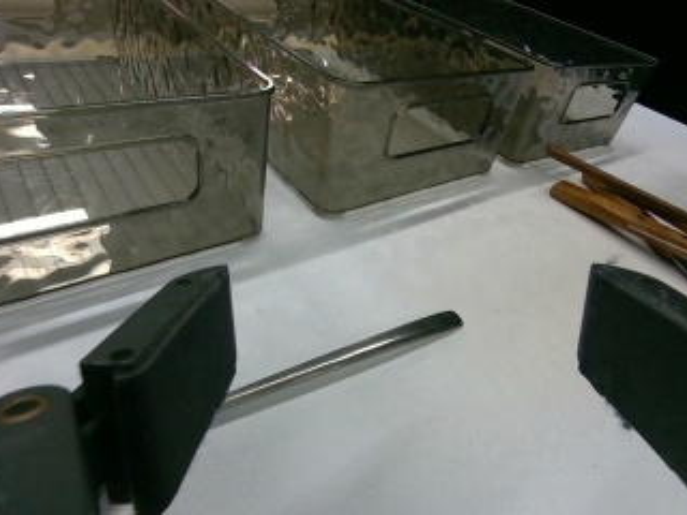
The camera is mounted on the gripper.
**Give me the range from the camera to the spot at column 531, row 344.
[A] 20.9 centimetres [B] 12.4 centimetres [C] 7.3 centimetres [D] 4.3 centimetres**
[A] 20.9 centimetres

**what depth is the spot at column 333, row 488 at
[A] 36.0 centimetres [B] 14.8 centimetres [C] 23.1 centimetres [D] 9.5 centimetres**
[B] 14.8 centimetres

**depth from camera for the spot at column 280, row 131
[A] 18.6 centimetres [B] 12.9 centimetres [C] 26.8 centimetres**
[C] 26.8 centimetres

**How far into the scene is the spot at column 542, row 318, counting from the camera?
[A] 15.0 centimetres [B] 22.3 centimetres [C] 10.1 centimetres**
[B] 22.3 centimetres

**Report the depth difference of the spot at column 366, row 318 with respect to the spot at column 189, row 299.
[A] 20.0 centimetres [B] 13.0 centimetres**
[B] 13.0 centimetres

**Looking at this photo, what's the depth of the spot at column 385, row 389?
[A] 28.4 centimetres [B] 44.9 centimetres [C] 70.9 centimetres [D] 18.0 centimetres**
[D] 18.0 centimetres

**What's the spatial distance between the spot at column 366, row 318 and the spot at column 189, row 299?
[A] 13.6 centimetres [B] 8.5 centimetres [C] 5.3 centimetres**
[A] 13.6 centimetres

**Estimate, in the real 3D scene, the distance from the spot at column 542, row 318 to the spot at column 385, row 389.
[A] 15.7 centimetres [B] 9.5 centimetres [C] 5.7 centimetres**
[B] 9.5 centimetres

